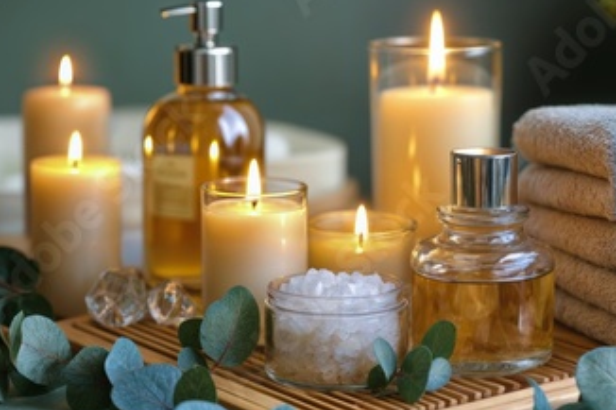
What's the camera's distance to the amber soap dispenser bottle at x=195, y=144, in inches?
It's 55.3 inches away.
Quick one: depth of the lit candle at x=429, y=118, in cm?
Depth: 138.8 centimetres.
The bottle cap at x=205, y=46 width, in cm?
It's about 3.6 centimetres across.
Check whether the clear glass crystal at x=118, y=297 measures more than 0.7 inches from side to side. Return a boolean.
true
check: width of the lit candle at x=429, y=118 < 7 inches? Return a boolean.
true
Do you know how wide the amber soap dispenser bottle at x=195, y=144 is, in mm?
Probably around 75 millimetres.
